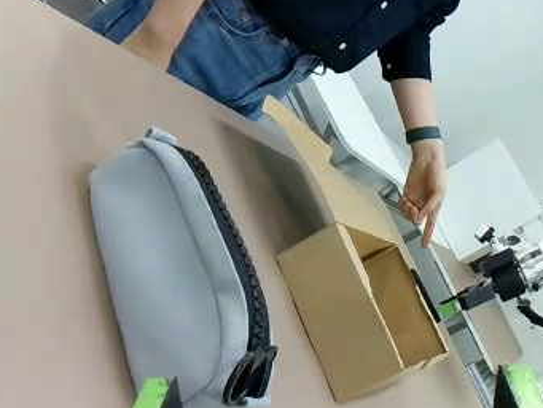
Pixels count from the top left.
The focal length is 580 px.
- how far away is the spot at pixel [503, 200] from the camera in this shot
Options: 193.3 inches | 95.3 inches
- 95.3 inches
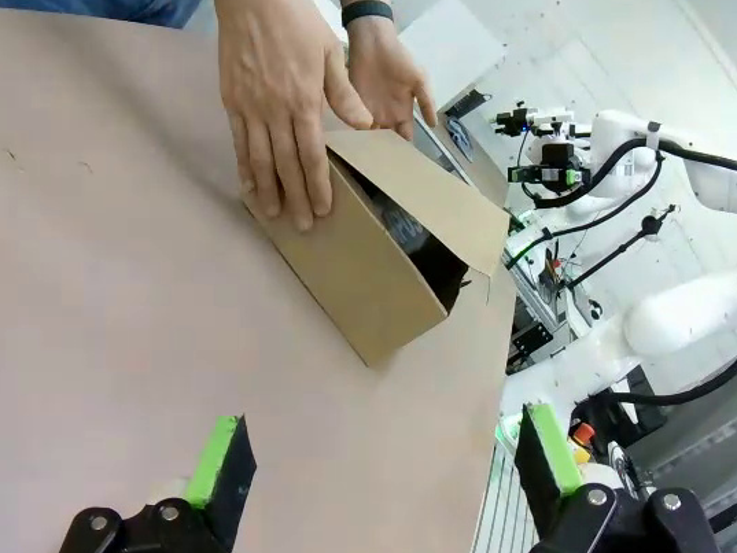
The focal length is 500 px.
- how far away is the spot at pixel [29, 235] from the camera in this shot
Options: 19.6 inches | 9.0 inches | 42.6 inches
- 9.0 inches
